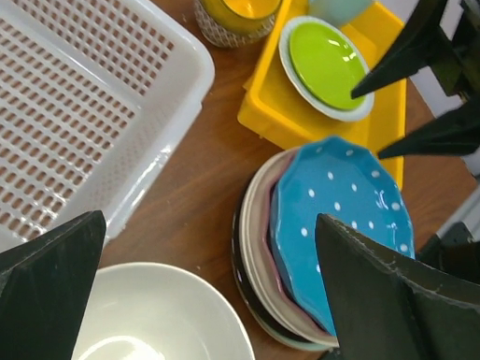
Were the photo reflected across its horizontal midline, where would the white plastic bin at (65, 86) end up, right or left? left
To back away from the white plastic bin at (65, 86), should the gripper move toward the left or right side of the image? right
